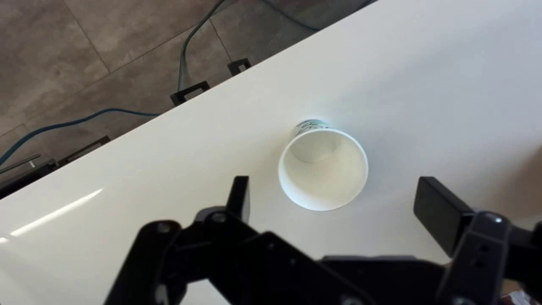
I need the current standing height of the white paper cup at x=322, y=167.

11.2 centimetres.

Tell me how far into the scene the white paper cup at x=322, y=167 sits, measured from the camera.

40.4 centimetres.

